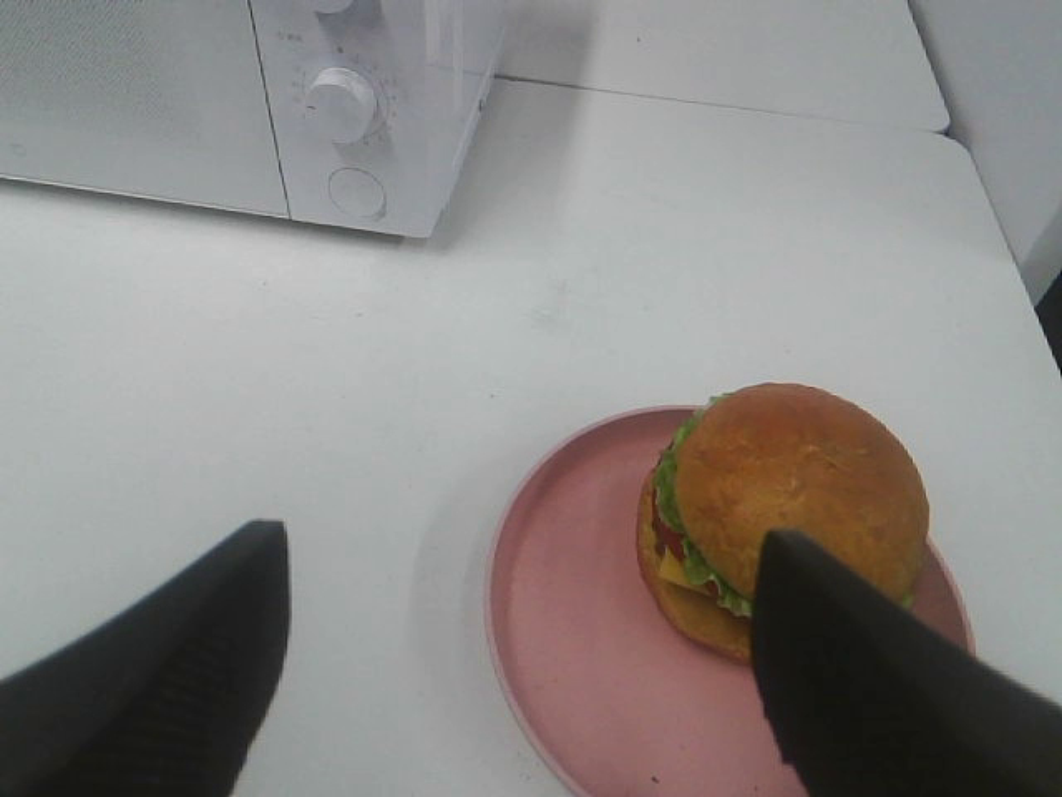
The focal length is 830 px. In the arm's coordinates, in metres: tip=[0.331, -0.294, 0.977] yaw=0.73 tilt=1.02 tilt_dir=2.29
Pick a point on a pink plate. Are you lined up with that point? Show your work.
Pink plate: pixel (565, 650)
Where the gripper would land if it went straight down: below the image
Error right in the image ≈ 0.026 m
Error up in the image ≈ 0.072 m
Image right, in the arm's axes = (cos(yaw), sin(yaw)) = (cos(0.73), sin(0.73)) = (0.745, 0.667)
Image up, in the arm's axes = (-sin(yaw), cos(yaw)) = (-0.667, 0.745)
Move = error right × image right + error up × image up = 0.026 × (0.745, 0.667) + 0.072 × (-0.667, 0.745) = (-0.029, 0.071) m
Target = tip + move = (0.331, -0.294) + (-0.029, 0.071) = (0.302, -0.223) m
Distance to move = √((-0.029)² + 0.071²) = 0.077 m
Lined up (within 0.02 m)? 0.077 ≥ 0.02, so no
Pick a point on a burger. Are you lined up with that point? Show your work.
Burger: pixel (780, 507)
Where the gripper would land if it went straight down: below the image
Error right in the image ≈ 0.094 m
Error up in the image ≈ 0.089 m
Image right, in the arm's axes = (cos(yaw), sin(yaw)) = (cos(0.73), sin(0.73)) = (0.745, 0.667)
Image up, in the arm's axes = (-sin(yaw), cos(yaw)) = (-0.667, 0.745)
Move = error right × image right + error up × image up = 0.094 × (0.745, 0.667) + 0.089 × (-0.667, 0.745) = (0.011, 0.129) m
Target = tip + move = (0.331, -0.294) + (0.011, 0.129) = (0.342, -0.165) m
Distance to move = √(0.011² + 0.129²) = 0.129 m
Lined up (within 0.02 m)? 0.129 ≥ 0.02, so no
